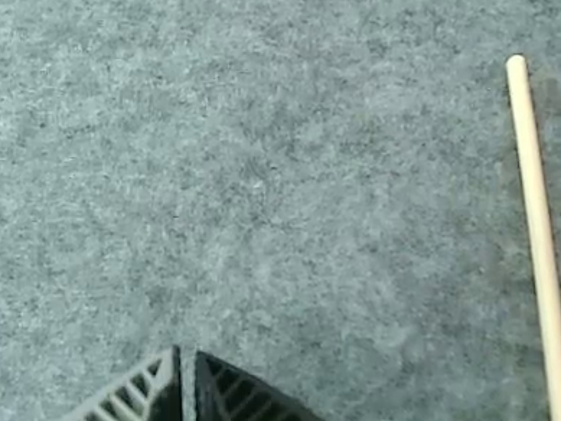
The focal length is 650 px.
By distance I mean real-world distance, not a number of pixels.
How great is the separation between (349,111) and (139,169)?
0.07m

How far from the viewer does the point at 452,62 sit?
0.21m

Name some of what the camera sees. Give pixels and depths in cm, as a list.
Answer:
- loose chopstick (547, 319): 17.6 cm

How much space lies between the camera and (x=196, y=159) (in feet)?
0.64

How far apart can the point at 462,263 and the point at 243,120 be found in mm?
76

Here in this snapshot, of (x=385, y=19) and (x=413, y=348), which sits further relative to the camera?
(x=385, y=19)

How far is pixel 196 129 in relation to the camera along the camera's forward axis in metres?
0.20

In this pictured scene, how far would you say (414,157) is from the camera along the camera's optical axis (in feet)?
0.64

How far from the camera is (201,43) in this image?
21.1cm

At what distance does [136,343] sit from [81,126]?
2.79 inches

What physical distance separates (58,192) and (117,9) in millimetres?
67

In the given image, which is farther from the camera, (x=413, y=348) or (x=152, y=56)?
(x=152, y=56)

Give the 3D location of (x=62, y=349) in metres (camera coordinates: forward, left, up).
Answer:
(0.171, 0.059, -0.038)

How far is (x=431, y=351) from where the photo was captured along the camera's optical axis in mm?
173

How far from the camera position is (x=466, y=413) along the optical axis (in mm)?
167

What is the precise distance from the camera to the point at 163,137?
197mm

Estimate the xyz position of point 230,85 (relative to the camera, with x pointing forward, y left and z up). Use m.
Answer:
(0.205, 0.016, 0.039)

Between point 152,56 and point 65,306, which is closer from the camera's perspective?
point 65,306
